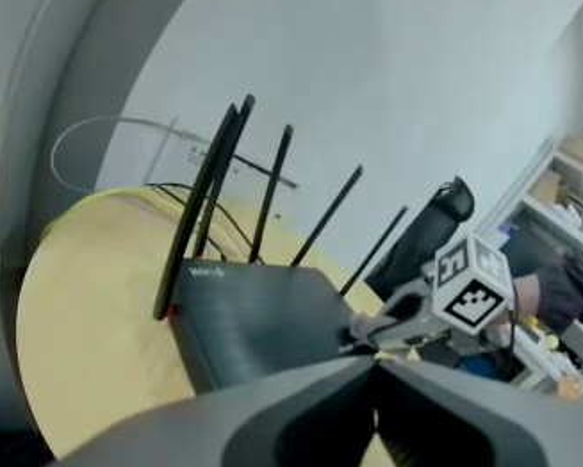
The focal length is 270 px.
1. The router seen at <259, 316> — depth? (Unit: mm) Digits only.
289
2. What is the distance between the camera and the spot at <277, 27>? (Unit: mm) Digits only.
442
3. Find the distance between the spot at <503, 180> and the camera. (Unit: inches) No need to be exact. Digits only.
54
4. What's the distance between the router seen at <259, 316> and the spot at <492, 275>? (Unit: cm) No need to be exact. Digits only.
25
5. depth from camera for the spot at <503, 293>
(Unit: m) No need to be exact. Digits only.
0.21
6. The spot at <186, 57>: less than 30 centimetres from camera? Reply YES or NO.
NO
